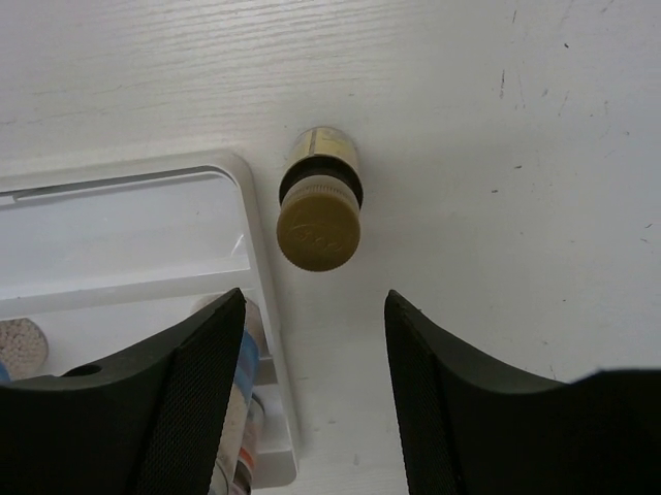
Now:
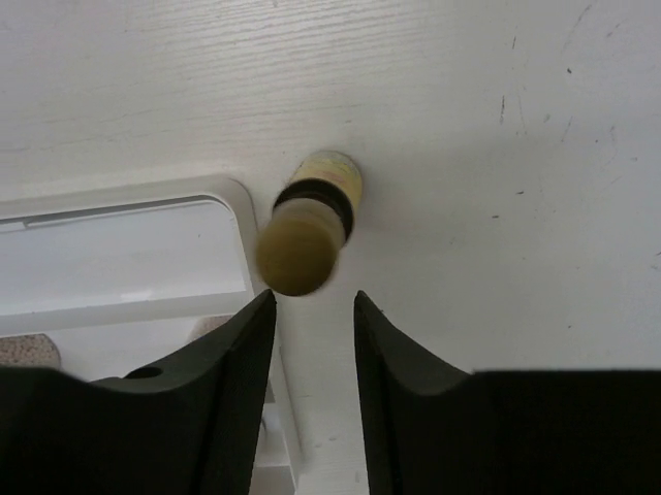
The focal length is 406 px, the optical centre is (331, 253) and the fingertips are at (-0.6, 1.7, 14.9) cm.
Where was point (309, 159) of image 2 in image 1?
[313, 133]
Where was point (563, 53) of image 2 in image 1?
[561, 27]
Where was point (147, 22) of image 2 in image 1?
out of view
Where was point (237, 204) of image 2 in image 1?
[241, 178]
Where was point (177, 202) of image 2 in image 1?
[179, 174]
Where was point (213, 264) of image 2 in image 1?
[214, 242]
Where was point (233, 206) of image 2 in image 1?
[238, 179]
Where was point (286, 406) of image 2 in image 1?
[286, 388]
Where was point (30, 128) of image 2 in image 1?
[16, 99]
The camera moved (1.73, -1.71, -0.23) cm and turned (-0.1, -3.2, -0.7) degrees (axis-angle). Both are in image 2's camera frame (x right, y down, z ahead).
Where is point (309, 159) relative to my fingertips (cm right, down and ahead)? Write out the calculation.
Match in image 1: (313, 133)
Lens distortion: small
Without the rotation = (313, 133) rotated by (0.1, 3.2, 0.7) degrees = (337, 132)
Shift in x = 337 − 309 = 28 px
Pixels from centre = 337 − 331 = 6 px
Depth = (focal length × move right − pixels from centre × move ahead) / shift = (406 × 1.73 − 6 × (-0.23)) / 28 = (702.38 − (-1.38)) / 28 = 703.76 / 28 = 25.1 cm
Right of the camera = (x − centre x) × depth / focal length = (309 − 331) × 25.1 / 406 = -1.4 cm
Down from the camera = (y − centre y) × depth / focal length = (159 − 253) × 25.1 / 406 = -5.8 cm
From the fingertips = (right, down, depth) − fingertips = (-1.4, -5.8, 25.1) − (-0.6, 1.7, 14.9) = (-0.8, -7.5, 10.2) cm
Is that point where the fingertips would close? no
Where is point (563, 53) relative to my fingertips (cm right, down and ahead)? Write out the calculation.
Match in image 1: (561, 27)
Lens distortion: small
Without the rotation = (561, 27) rotated by (0.1, 3.2, 0.7) degrees = (595, 21)
Shift in x = 595 − 563 = 32 px
Pixels from centre = 595 − 331 = 264 px
Depth = (focal length × move right − pixels from centre × move ahead) / shift = (406 × 1.73 − 264 × (-0.23)) / 32 = (702.38 − (-60.72)) / 32 = 763.1 / 32 = 23.8 cm
Right of the camera ≈ 13.8 cm
Down from the camera ≈ -12.0 cm
From the fingertips = (right, down, depth) − fingertips = (13.8, -12.0, 23.8) − (-0.6, 1.7, 14.9) = (14.4, -13.7, 8.9) cm
Is that point where the fingertips would close? no
